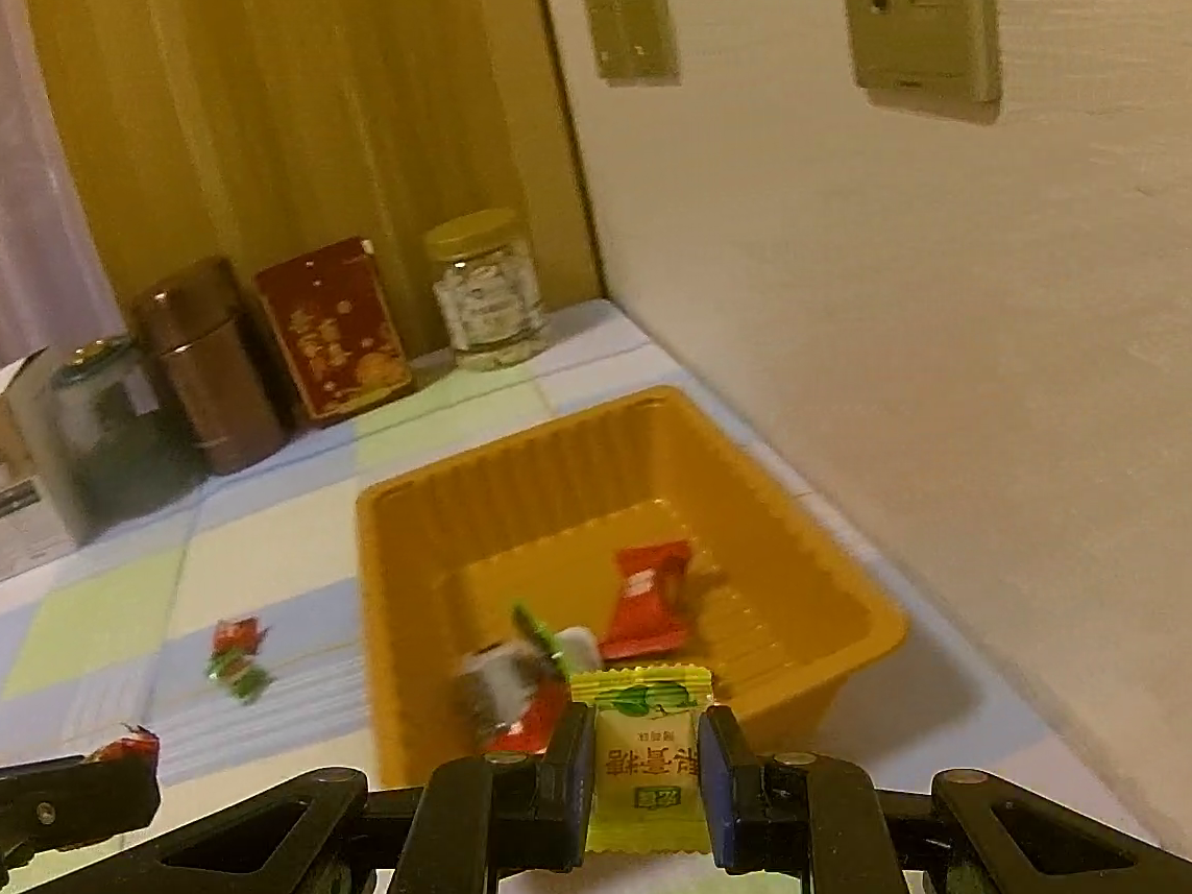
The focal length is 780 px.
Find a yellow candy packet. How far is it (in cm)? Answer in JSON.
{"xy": [649, 771], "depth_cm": 12.9}
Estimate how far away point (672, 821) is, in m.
0.13
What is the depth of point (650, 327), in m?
0.72
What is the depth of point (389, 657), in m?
0.34
